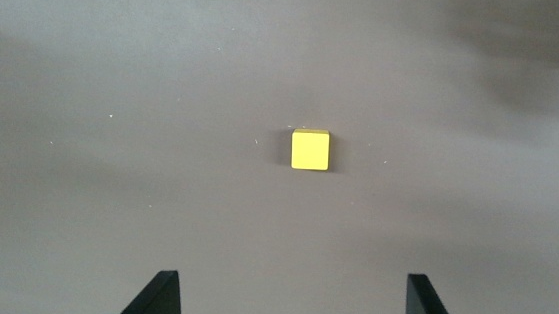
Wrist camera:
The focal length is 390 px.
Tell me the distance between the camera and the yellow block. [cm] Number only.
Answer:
52.5
